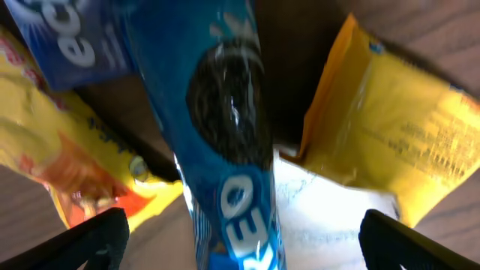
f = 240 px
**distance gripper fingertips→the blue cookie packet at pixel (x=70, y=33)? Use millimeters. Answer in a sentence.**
The fingertips are 91 mm from the blue cookie packet at pixel (x=70, y=33).

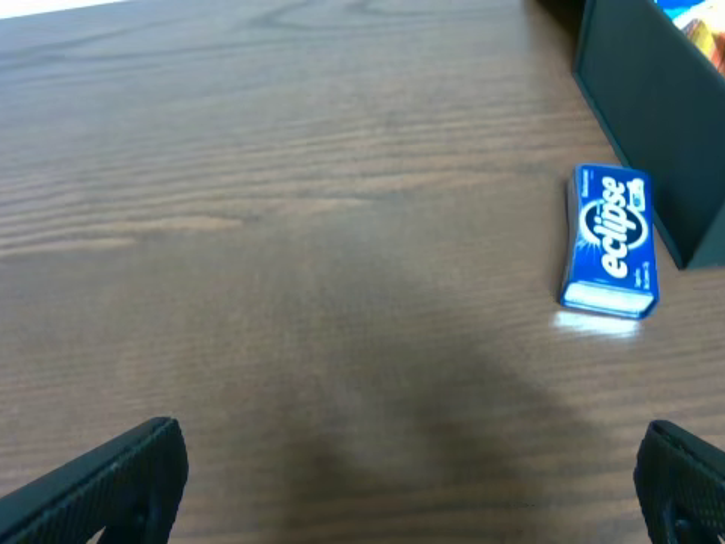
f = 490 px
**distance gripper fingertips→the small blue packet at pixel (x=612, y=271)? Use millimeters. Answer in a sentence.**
The fingertips are 152 mm from the small blue packet at pixel (x=612, y=271).

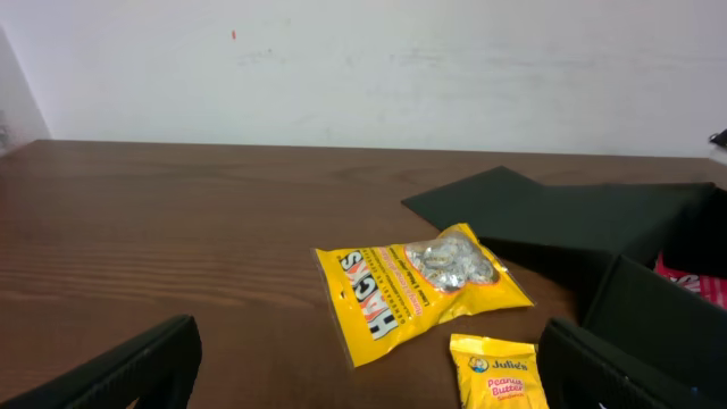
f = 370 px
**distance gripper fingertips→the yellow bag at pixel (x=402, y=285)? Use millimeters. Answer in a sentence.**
The fingertips are 210 mm from the yellow bag at pixel (x=402, y=285).

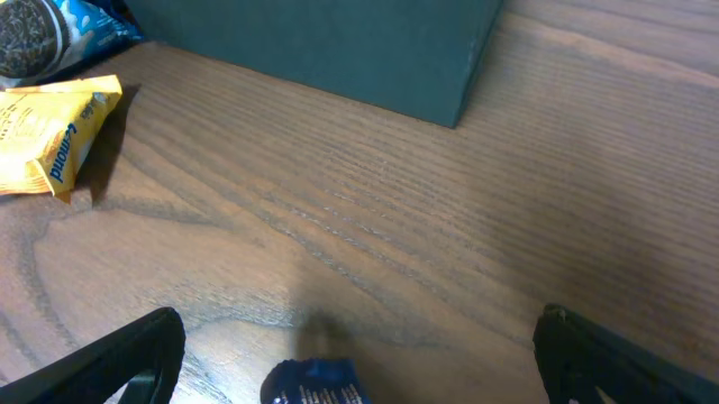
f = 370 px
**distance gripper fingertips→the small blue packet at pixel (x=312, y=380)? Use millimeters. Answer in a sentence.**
The fingertips are 36 mm from the small blue packet at pixel (x=312, y=380).

